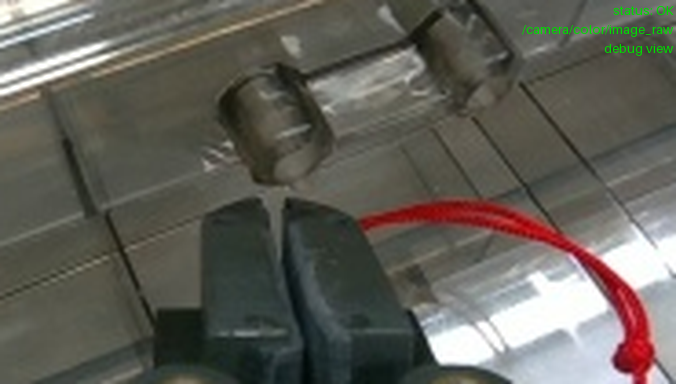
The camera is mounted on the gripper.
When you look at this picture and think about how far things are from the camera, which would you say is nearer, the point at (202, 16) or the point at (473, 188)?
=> The point at (202, 16).
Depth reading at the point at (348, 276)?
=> 0.088 m.
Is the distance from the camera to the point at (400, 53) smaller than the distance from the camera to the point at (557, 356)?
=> Yes.
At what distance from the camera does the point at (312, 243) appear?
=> 0.095 m.
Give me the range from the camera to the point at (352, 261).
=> 0.091 m.
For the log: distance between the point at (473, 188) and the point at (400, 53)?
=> 0.096 m.
